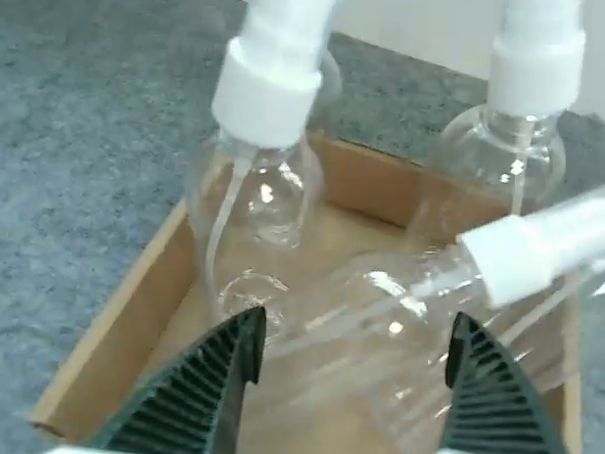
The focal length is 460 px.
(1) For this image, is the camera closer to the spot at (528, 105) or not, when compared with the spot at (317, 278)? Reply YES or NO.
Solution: YES.
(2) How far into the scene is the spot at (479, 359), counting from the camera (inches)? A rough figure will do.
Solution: It's roughly 4 in from the lens.
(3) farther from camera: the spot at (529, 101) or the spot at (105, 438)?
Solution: The spot at (529, 101) is deeper.
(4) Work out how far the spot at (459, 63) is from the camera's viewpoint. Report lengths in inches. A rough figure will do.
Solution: 13 in.
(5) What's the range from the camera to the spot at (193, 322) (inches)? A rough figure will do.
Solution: 8 in from the camera.
